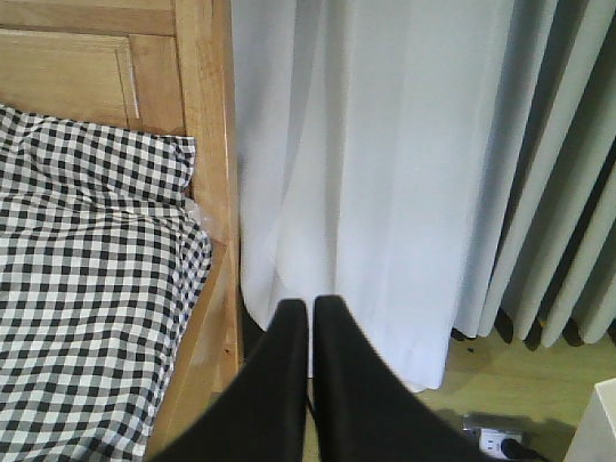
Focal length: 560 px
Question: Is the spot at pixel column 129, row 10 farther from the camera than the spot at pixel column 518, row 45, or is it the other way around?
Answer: the spot at pixel column 518, row 45

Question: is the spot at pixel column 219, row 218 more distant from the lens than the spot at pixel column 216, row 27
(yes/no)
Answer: yes

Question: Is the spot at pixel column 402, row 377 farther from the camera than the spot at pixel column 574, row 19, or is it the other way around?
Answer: the spot at pixel column 402, row 377

